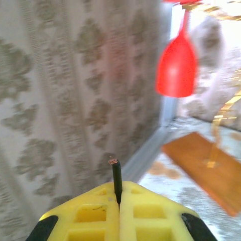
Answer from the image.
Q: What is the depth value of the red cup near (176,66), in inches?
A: Looking through the camera, the red cup near (176,66) is about 14.4in away.
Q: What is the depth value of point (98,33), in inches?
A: Looking through the camera, point (98,33) is about 12.1in away.
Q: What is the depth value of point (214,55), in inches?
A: Looking through the camera, point (214,55) is about 20.6in away.
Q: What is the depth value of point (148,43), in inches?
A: Looking through the camera, point (148,43) is about 17.6in away.
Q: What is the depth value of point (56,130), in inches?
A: Looking through the camera, point (56,130) is about 11.7in away.
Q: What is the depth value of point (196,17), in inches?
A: Looking through the camera, point (196,17) is about 19.8in away.
